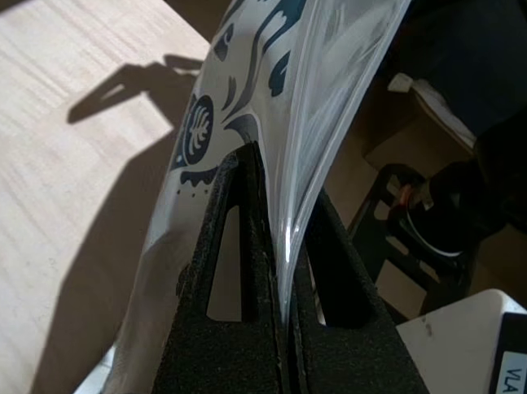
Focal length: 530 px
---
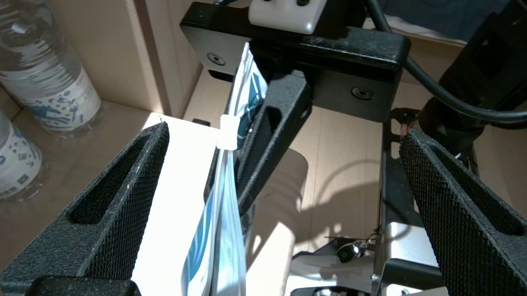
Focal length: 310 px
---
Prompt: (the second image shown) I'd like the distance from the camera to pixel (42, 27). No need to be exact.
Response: About 26 cm.

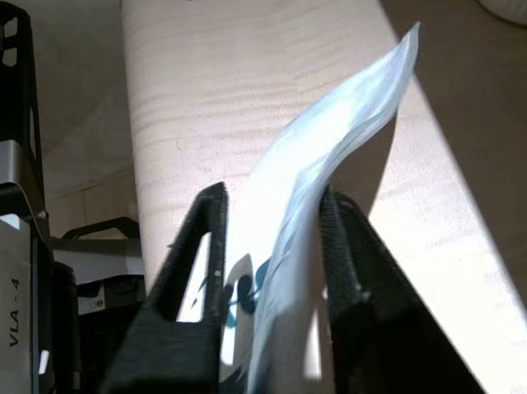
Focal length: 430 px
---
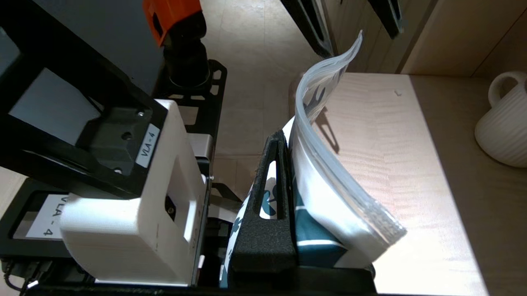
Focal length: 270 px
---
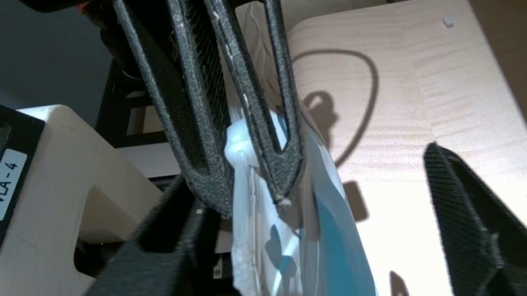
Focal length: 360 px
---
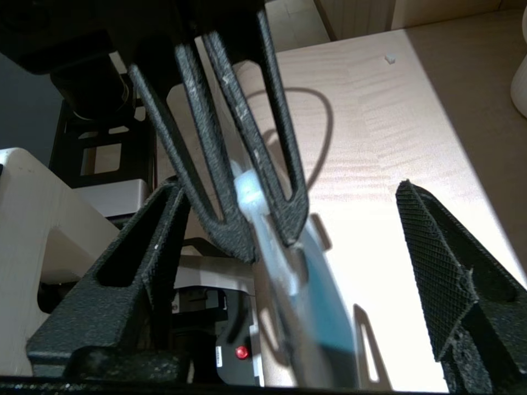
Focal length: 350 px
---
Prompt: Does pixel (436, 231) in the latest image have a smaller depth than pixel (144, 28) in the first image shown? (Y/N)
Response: Y.

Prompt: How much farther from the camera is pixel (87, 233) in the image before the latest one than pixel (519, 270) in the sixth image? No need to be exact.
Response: 8 cm.

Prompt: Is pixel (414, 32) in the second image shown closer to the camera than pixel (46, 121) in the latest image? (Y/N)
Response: N.

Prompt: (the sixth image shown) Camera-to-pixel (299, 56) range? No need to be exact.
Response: About 42 cm.

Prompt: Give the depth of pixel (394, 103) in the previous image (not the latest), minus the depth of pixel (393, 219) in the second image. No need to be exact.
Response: -12 cm.

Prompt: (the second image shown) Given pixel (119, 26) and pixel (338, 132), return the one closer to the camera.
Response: Pixel (119, 26).

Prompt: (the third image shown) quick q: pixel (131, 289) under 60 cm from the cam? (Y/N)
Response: N.

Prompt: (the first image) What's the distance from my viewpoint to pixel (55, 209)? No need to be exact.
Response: About 31 cm.

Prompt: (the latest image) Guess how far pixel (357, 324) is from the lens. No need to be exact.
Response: About 26 cm.

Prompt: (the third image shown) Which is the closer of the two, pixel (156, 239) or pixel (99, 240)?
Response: Pixel (156, 239).

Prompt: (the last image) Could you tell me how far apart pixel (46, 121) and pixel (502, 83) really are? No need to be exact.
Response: About 63 cm.

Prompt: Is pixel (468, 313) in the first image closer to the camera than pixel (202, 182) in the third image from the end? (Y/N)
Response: Y.

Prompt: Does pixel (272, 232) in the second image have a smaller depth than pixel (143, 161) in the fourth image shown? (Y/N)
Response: N.

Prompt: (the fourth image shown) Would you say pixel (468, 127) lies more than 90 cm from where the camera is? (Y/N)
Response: N.

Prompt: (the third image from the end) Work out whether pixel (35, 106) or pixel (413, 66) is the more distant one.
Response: Pixel (413, 66).

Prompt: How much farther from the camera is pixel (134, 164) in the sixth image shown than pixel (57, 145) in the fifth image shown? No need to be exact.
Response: 26 cm.

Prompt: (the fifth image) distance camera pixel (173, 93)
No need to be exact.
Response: About 8 cm.

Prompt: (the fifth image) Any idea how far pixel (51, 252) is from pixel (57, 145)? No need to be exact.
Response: About 7 cm.

